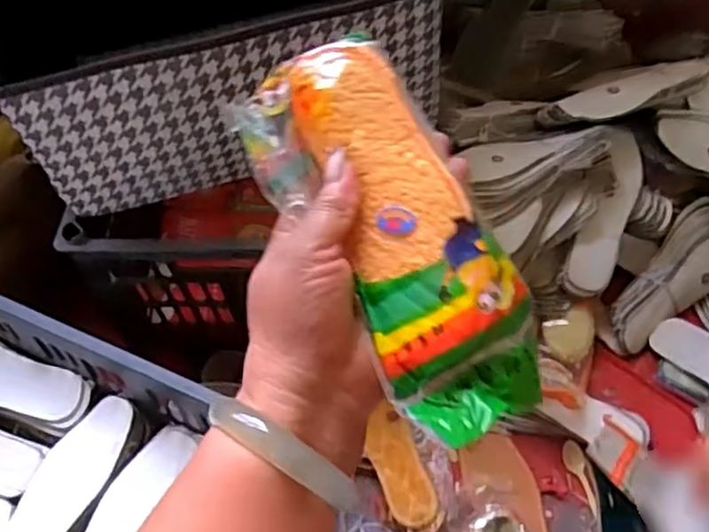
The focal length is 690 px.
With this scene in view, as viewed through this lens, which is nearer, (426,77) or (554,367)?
(426,77)

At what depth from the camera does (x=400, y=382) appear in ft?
0.989

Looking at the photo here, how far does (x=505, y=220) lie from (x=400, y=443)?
292 mm

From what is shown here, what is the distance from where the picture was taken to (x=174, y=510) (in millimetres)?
271

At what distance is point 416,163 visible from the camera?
0.316 meters

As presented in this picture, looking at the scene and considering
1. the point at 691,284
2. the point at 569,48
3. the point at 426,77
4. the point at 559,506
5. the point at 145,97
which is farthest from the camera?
the point at 569,48

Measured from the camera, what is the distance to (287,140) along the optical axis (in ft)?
1.092

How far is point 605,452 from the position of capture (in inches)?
30.12

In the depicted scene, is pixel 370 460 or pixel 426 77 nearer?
pixel 426 77

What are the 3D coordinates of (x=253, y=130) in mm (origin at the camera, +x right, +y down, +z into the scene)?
(-48, -64, 328)

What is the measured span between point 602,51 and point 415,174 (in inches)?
33.02

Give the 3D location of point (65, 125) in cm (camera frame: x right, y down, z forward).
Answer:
(-26.2, -12.7, 62.7)

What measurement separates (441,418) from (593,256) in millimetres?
657

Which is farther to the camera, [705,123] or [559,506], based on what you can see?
[705,123]

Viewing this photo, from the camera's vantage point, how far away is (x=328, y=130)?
12.94 inches

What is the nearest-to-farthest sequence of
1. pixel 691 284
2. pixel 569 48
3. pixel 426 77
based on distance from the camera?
pixel 426 77, pixel 691 284, pixel 569 48

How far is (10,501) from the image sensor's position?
2.130 feet

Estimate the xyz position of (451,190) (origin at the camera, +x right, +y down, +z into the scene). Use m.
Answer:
(0.044, -0.034, 0.311)

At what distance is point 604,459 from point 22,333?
63.3cm

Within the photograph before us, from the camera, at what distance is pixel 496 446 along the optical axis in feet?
2.757

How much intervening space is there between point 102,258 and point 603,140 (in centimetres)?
61.5

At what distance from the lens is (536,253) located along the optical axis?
0.870 m

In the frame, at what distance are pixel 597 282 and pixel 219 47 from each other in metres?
0.554
